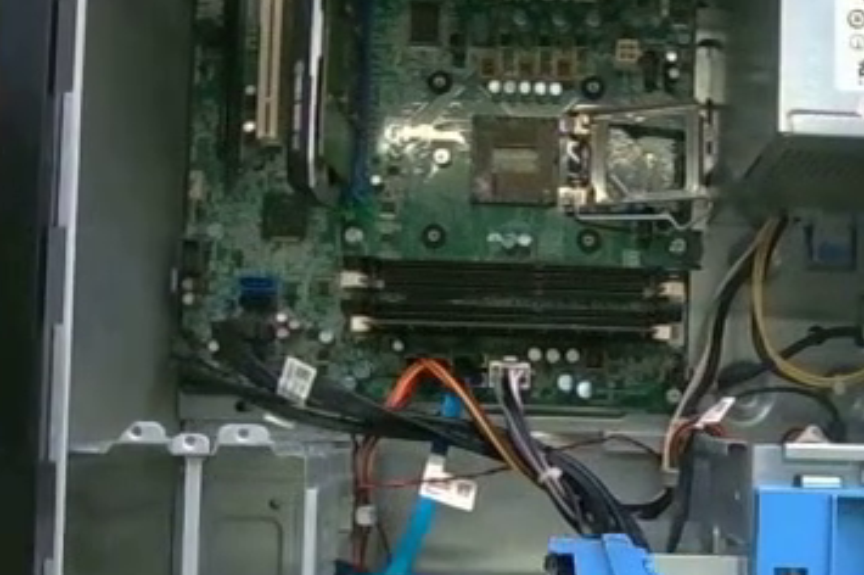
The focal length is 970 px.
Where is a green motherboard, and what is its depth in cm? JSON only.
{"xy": [390, 62], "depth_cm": 46.7}
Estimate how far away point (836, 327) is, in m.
0.472
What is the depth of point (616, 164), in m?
0.464
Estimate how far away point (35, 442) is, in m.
0.305
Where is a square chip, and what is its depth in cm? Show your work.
Position in the image: (514, 147)
Edges: (515, 118), (515, 203)
Apparent span = 203 - 118 = 85 px
Physical span: about 4.1 cm
Distance = focal length * physical span / apparent span = 970 * 4.1 / 85 = 46.8 cm
